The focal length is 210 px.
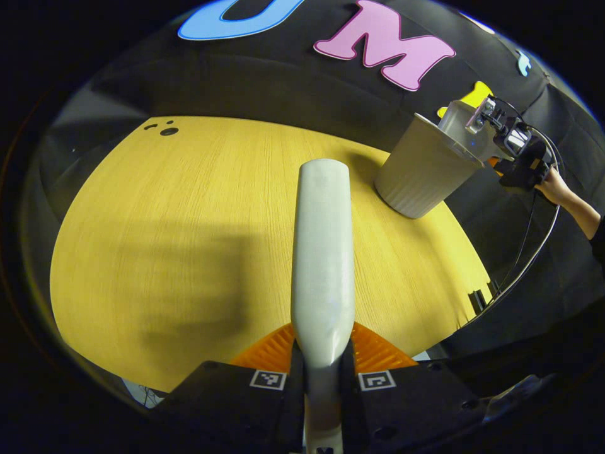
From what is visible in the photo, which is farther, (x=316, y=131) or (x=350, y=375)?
(x=316, y=131)

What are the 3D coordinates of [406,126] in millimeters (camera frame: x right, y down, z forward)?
(393, -449, 615)

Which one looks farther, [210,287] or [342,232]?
[210,287]

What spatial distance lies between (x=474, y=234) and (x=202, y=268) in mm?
908

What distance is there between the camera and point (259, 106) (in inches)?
20.97

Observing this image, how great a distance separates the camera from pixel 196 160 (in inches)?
15.39

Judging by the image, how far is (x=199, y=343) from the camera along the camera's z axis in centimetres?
18.7

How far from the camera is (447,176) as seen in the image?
356 mm

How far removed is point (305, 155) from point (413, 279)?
454 millimetres

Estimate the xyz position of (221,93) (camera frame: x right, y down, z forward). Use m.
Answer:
(-0.262, -0.464, 0.454)

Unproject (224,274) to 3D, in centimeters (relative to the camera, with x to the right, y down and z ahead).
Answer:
(-11.1, 7.5, 26.2)

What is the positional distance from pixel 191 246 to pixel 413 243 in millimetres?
474

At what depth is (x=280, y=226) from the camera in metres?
0.348

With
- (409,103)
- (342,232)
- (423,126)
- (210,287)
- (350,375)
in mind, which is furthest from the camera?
(409,103)

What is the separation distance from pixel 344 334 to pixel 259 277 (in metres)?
0.198

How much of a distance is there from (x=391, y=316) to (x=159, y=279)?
1.237 feet

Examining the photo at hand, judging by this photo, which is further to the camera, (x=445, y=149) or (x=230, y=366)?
(x=445, y=149)

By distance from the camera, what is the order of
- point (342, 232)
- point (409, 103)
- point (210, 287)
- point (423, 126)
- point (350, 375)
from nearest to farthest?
1. point (350, 375)
2. point (342, 232)
3. point (210, 287)
4. point (423, 126)
5. point (409, 103)

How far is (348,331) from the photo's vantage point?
10.0 cm

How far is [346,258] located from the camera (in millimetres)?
117

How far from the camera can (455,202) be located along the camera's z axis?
662 mm

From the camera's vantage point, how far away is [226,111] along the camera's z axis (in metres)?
0.533

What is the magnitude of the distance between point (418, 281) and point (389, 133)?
2.092ft
